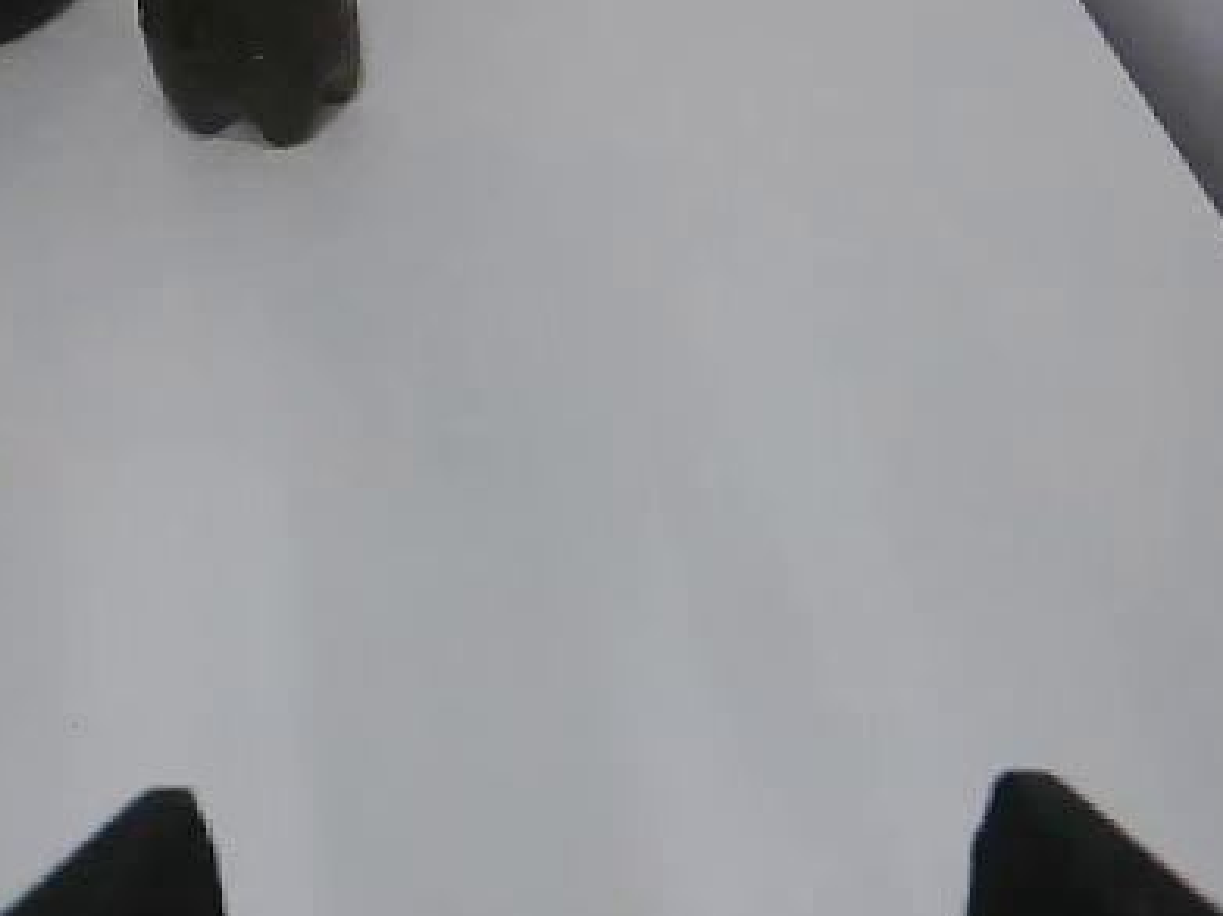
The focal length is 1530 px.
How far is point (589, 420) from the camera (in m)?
0.34
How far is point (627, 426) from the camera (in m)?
0.34
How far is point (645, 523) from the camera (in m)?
0.32
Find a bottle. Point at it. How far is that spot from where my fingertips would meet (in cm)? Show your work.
Where the fingertips would meet: pixel (605, 902), depth ≈ 12.1 cm
Bottle: pixel (248, 4), depth ≈ 34.9 cm
Ahead = object depth − fingertip depth = 34.9 − 12.1 = 22.8 cm
Right of the fingertips ≈ -8.3 cm
Down from the fingertips ≈ -15.6 cm
Distance = √(ahead² + right² + down²) = √(22.8² + (-8.3)² + (-15.6)²) = 28.8 cm
